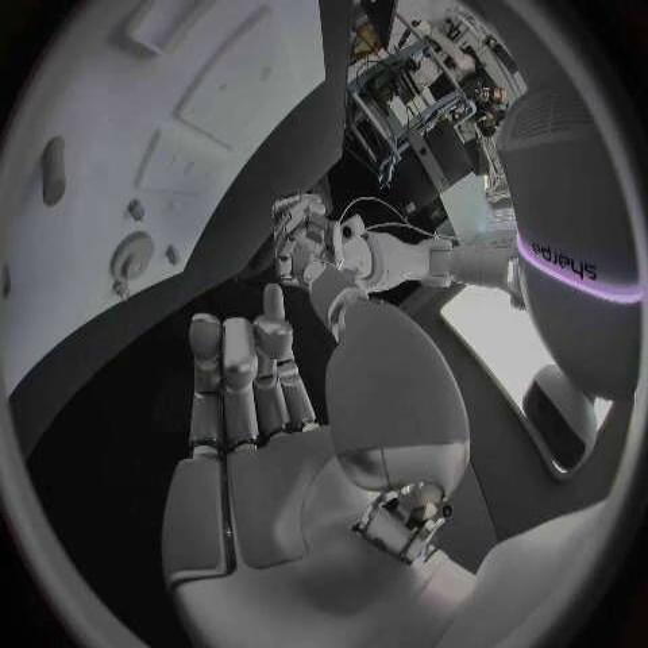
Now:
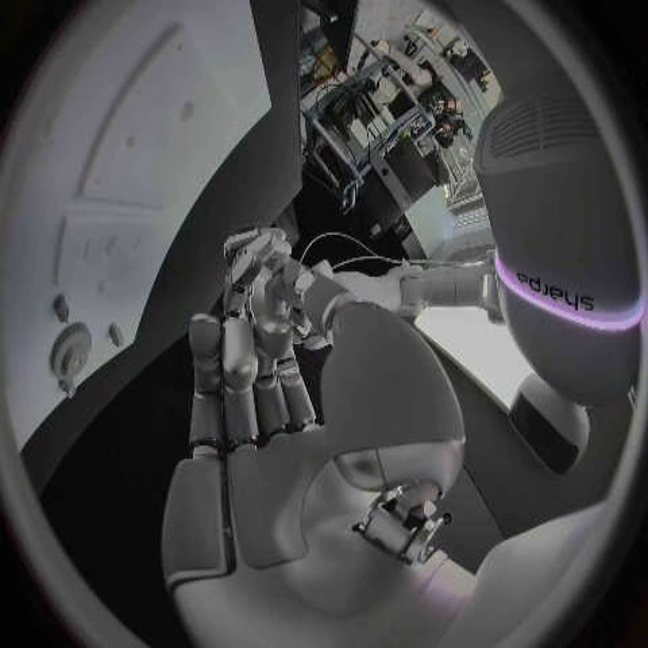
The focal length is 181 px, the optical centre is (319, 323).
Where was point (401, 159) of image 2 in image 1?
[440, 141]
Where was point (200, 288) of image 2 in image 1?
[243, 237]
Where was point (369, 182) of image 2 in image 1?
[406, 160]
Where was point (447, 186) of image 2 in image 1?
[487, 177]
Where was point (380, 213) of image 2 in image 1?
[415, 193]
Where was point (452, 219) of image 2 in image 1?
[489, 212]
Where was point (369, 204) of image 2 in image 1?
[405, 181]
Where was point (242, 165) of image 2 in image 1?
[295, 127]
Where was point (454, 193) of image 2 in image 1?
[493, 186]
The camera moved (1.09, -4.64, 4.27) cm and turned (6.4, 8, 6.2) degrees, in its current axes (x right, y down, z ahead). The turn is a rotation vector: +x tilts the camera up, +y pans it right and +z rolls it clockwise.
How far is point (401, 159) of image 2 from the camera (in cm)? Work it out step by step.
In image 1: (440, 141)
Lens distortion: too large to triangulate
Depth by eye ≈ 90.2 cm
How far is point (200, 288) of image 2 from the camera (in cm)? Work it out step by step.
In image 1: (243, 237)
Lens distortion: too large to triangulate
Depth by eye ≈ 42.5 cm
